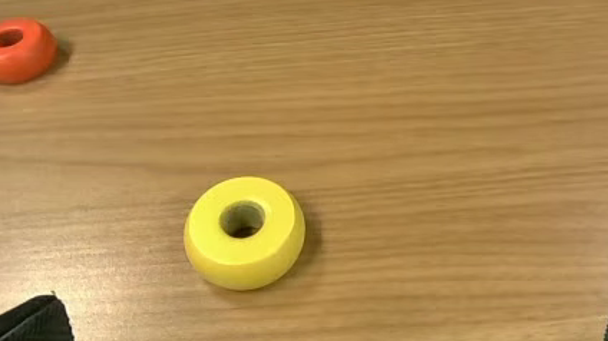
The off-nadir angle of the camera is 40°.
